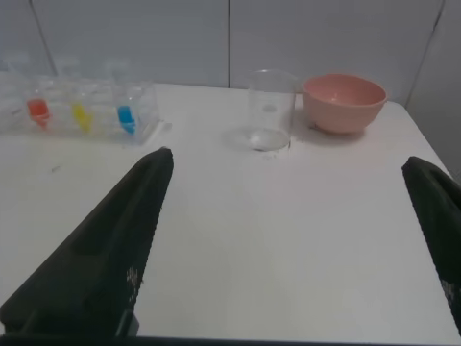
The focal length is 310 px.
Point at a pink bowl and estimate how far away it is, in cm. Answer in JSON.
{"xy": [356, 95], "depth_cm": 59.2}
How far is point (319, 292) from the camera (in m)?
0.307
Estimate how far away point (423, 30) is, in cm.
60.2
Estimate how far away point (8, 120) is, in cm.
54.2
